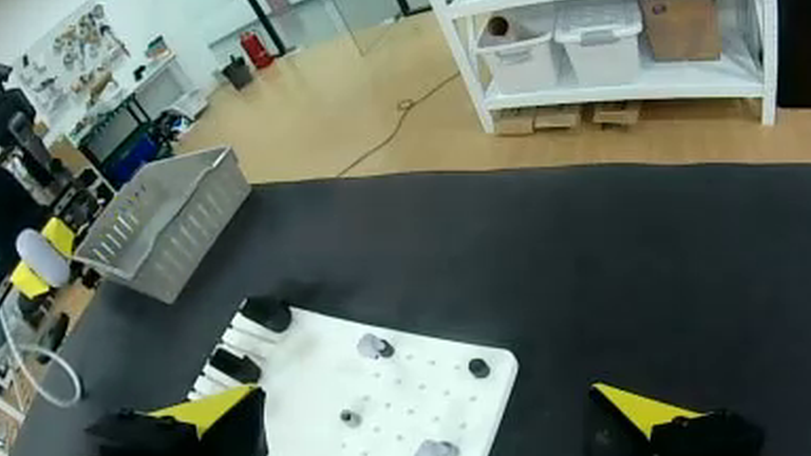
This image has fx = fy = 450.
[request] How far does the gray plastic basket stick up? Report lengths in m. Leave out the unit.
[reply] 0.077
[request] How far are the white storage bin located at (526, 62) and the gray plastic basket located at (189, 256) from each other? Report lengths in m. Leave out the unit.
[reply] 1.371
